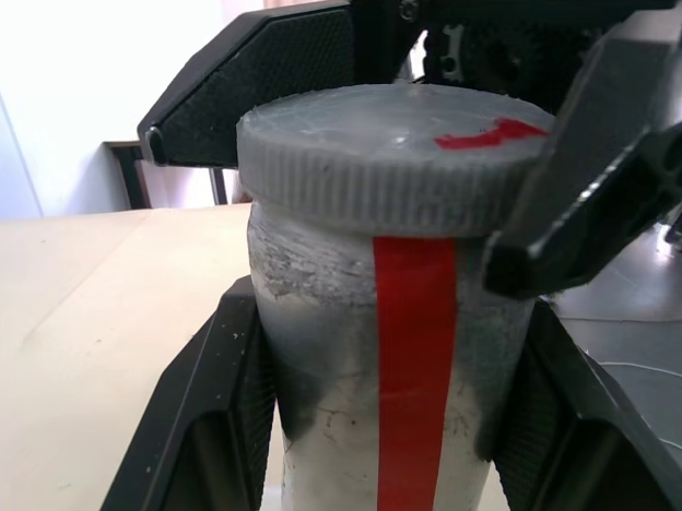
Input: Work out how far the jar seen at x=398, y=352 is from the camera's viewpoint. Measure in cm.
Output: 5.9 cm or so.
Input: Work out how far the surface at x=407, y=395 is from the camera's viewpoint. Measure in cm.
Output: 6.2 cm or so.
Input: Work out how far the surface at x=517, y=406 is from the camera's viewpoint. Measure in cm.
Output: 6.8 cm or so.
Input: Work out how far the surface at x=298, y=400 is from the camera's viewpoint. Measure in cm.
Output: 7.0 cm or so.
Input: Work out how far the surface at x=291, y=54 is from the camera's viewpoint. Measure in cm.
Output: 7.6 cm or so.
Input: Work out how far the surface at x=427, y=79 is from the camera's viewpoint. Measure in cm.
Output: 10.6 cm or so.
